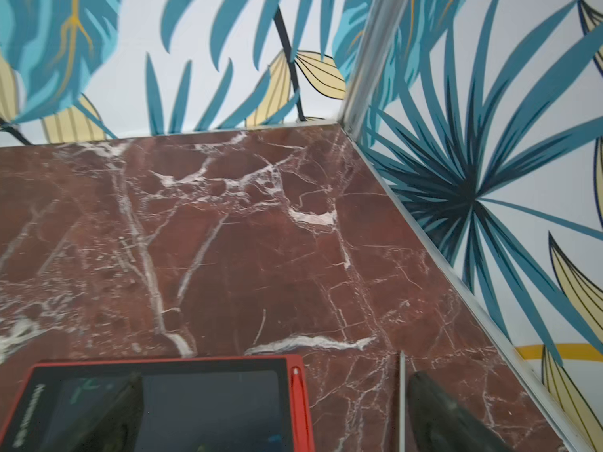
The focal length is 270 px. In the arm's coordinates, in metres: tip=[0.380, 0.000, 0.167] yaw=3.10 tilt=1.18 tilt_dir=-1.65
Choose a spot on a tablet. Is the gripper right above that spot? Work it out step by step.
Tablet: pixel (224, 416)
Going straight down, the gripper lands at: (254, 437)
Offset right in the image: about -0.025 m
Offset up in the image: about 0.012 m
Image right, in the arm's axes = (cos(yaw), sin(yaw)) = (cos(3.10), sin(3.10)) = (-0.999, 0.042)
Image up, in the arm's axes = (-sin(yaw), cos(yaw)) = (-0.042, -0.999)
Move = offset right * image right + offset up * image up = -0.025 * (-0.999, 0.042) + 0.012 * (-0.042, -0.999) = (0.024, -0.013) m
Goal = tip + move = (0.380, 0.000) + (0.024, -0.013) = (0.404, -0.013) m
Distance to move = sqrt(0.024^2 + (-0.013)^2) = 0.027 m
Lined up (within 0.02 m)? 0.027 >= 0.02, so no
